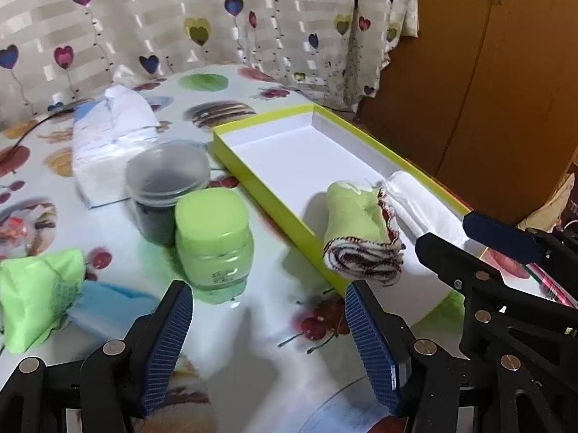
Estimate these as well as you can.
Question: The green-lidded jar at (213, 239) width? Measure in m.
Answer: 0.050 m

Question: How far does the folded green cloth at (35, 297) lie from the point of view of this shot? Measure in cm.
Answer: 17.1 cm

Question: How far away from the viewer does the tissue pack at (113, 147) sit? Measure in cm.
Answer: 24.9 cm

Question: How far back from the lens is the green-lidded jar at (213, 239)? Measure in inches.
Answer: 7.3 in

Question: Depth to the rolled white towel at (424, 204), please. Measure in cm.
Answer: 26.7 cm

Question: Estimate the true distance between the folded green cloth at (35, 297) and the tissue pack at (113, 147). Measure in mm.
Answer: 145 mm

